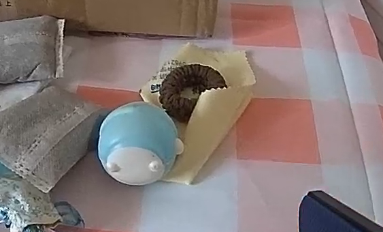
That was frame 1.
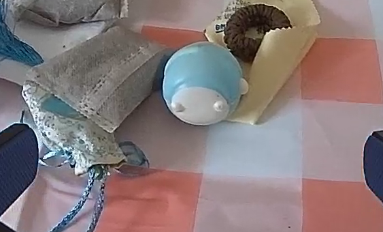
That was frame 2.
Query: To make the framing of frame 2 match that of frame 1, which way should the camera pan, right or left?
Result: right
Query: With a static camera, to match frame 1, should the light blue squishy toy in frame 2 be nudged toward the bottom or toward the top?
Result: toward the bottom
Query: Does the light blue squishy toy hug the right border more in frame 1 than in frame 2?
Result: no
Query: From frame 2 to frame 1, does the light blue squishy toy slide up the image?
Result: no
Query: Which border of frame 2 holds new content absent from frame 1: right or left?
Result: left
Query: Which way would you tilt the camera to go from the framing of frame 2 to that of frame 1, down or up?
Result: up
